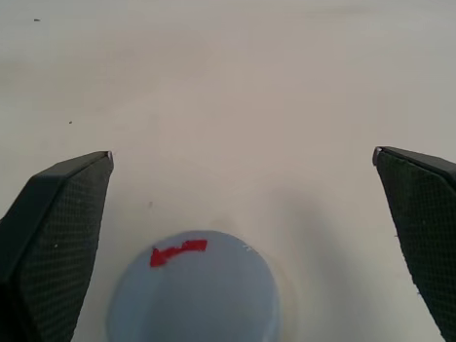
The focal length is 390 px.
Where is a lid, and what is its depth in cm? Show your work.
Location: (194, 299)
Edge pixels: (110, 301), (279, 301)
Apparent span = 279 − 110 = 169 px
Physical span ≈ 4.9 cm
Depth = focal length × physical span ÷ apparent span = 390 × 4.9 ÷ 169 = 11.3 cm
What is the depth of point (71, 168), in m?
0.08
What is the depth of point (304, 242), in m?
0.14
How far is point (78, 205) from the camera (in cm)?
7.8
